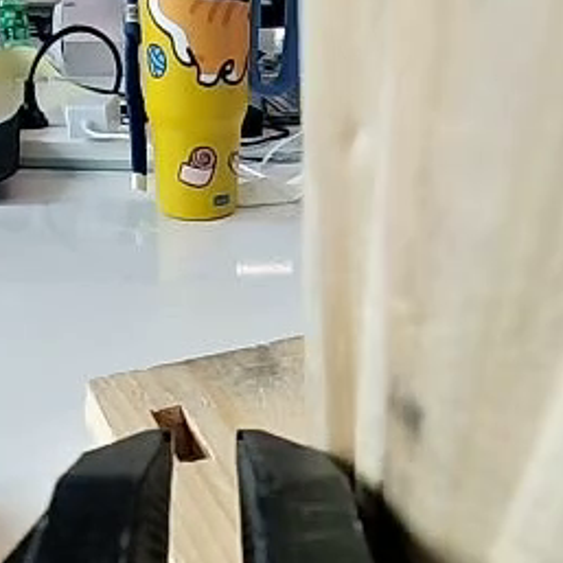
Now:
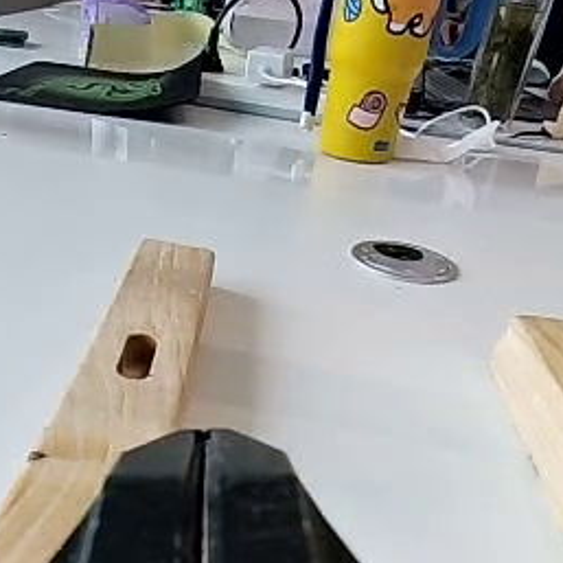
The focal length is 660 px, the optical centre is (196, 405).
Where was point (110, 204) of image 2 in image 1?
out of view
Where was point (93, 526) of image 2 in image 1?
on the gripper
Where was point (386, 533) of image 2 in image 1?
out of view
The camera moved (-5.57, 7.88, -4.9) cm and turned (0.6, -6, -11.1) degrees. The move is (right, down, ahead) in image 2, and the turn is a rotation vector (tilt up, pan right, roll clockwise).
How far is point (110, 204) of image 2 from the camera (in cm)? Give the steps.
Same point in image 1: out of view, so can't triangulate
Depth by eye ≈ 41.0 cm
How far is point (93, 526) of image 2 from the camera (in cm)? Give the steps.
Same point in image 1: it moves with the camera, so can't triangulate
Depth by eye ≈ 7.3 cm
